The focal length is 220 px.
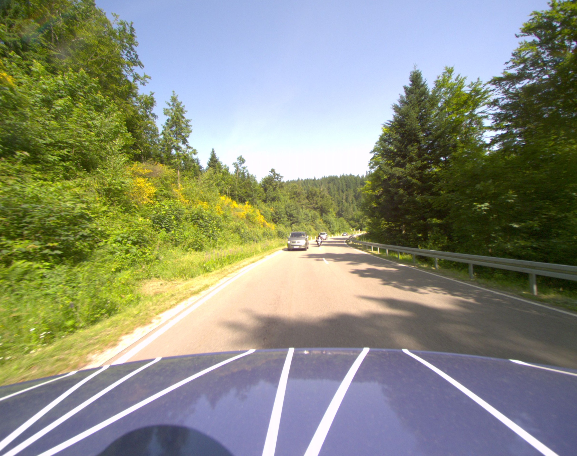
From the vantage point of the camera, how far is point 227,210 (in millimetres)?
31419

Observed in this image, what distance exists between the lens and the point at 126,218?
36.3 ft

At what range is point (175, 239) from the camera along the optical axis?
522 inches

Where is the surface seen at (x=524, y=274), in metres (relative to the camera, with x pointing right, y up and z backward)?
(6.13, -1.21, -5.62)

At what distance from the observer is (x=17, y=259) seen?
18.9 feet

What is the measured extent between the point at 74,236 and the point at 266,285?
6.70 metres

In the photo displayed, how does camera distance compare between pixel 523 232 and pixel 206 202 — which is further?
pixel 206 202

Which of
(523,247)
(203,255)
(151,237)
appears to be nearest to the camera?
(523,247)

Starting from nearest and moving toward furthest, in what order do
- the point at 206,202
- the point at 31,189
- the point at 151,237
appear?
the point at 31,189 → the point at 151,237 → the point at 206,202

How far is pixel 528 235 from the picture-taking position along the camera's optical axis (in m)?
8.80

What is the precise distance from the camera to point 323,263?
12.7 metres

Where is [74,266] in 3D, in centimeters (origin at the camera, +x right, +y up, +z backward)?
(-660, -121, -688)

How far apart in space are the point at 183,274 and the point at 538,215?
14.9 metres

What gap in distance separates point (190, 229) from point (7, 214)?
11.2m

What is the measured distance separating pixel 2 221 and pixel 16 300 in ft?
9.26

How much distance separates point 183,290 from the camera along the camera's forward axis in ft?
25.7

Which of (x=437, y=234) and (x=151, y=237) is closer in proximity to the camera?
(x=151, y=237)

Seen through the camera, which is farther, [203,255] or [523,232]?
[203,255]

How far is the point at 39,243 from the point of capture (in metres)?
6.10

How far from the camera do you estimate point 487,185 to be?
343 inches

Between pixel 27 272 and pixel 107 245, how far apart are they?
10.4ft

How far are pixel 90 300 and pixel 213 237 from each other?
43.7ft

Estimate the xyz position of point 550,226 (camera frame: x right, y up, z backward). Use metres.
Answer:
(9.96, 0.04, -8.31)
